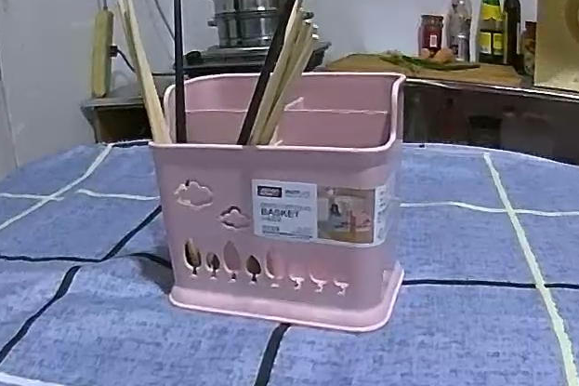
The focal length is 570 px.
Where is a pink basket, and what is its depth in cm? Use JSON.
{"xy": [283, 231], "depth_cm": 33.2}
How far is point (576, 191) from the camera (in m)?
0.52
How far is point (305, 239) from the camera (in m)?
0.33
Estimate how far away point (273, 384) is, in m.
0.30
